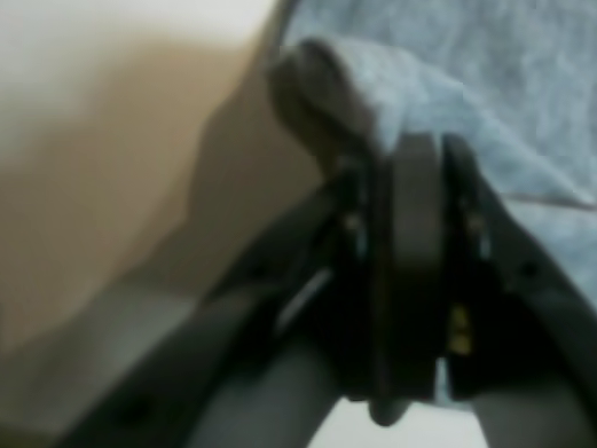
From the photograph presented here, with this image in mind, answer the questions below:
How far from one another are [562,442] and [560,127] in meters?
0.109

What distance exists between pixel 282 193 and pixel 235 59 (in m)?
0.035

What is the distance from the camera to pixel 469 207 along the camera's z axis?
95 mm

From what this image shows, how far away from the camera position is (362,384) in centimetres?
10.2

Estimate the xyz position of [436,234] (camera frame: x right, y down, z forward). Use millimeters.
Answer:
(22, 2, 95)

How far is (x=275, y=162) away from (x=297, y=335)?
0.083 m

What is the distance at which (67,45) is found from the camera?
0.161m

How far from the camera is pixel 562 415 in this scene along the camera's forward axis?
0.219 feet

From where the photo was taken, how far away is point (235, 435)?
7.3cm

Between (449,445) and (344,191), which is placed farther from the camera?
(449,445)

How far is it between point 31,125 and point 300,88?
0.066 meters

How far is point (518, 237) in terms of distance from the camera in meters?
0.089

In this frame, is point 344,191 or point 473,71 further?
point 473,71

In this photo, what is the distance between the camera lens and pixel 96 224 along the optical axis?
0.163 meters

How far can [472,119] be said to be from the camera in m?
0.145

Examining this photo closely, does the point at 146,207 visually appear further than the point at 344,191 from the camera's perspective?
Yes

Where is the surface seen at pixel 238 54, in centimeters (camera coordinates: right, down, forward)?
(-1.4, -4.3, 15.9)

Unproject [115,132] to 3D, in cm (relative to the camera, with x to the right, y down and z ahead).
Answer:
(-4.4, -2.3, 16.2)

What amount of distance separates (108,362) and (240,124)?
0.067 meters

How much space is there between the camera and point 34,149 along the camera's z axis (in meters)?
0.163

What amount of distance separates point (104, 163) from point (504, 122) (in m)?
0.101
